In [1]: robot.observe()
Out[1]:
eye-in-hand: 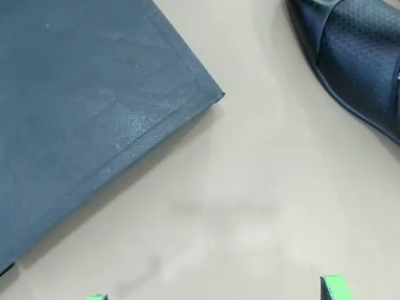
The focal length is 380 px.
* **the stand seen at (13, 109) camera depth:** 23.7 centimeters
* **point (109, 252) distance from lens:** 29.3 centimeters
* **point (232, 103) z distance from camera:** 31.1 centimeters
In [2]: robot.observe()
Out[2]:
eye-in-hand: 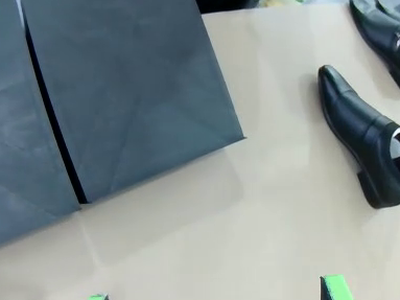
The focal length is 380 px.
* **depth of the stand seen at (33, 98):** 35.6 centimeters
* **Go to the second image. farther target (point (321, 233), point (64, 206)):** Point (321, 233)
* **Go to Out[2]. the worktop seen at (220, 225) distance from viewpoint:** 48.8 centimeters
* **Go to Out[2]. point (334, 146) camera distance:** 62.1 centimeters
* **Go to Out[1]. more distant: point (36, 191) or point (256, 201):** Point (256, 201)
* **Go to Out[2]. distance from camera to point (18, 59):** 35.2 centimeters
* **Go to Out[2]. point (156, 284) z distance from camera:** 42.8 centimeters
